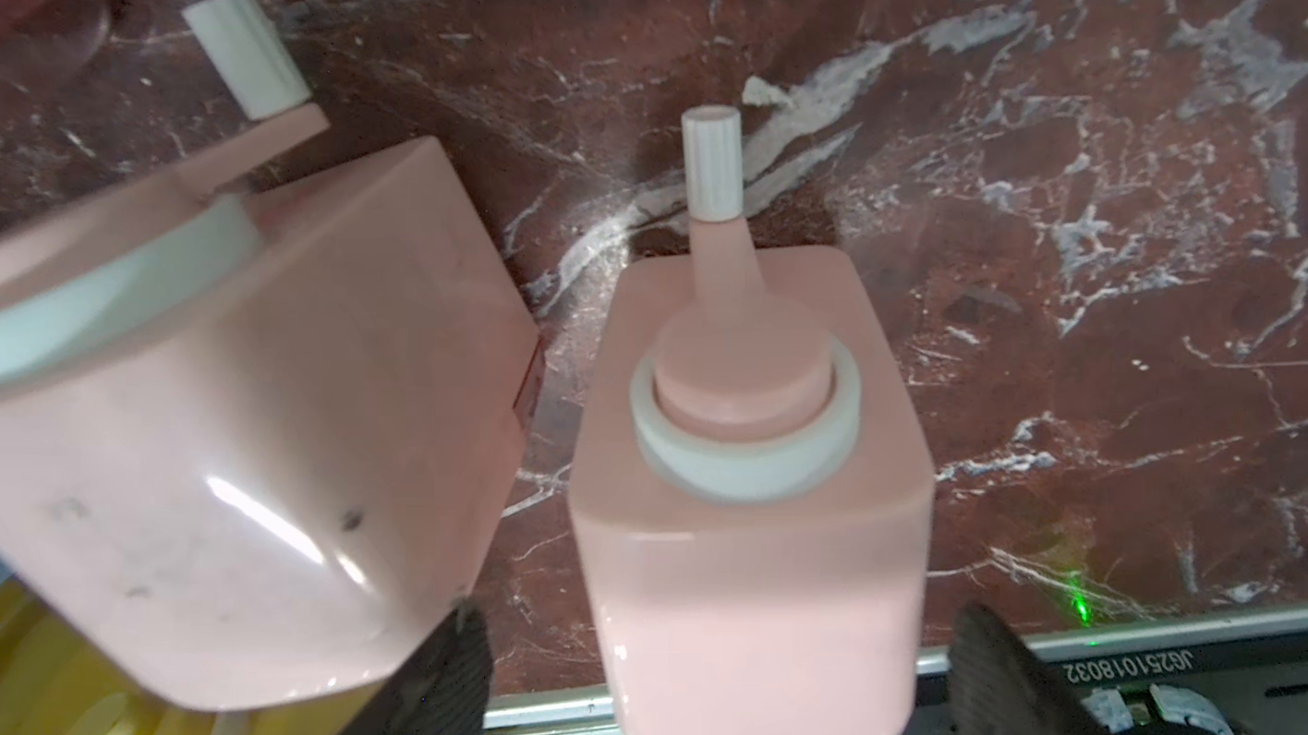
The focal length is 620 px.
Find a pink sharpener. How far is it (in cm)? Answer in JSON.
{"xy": [756, 505], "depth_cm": 8.5}
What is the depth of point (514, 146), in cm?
14.0
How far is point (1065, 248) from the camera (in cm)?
15.3
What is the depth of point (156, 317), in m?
0.077
